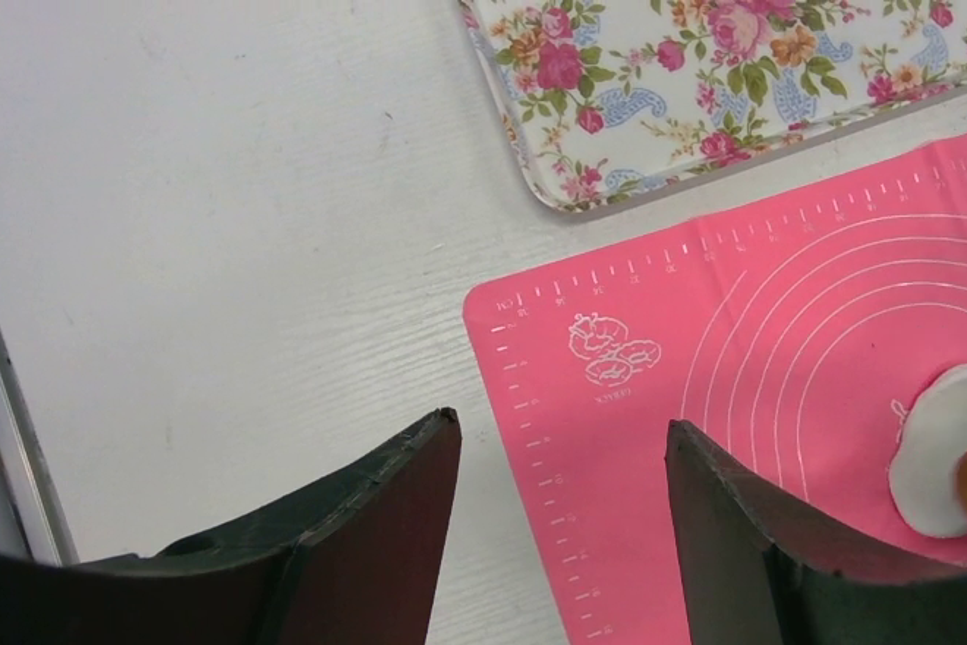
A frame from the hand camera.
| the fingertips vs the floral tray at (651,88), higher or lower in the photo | Lower |
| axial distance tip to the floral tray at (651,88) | 22.8 cm |
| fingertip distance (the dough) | 27.6 cm |
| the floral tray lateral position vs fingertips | Right 3.8 cm |
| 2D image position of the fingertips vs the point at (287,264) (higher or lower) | Lower |
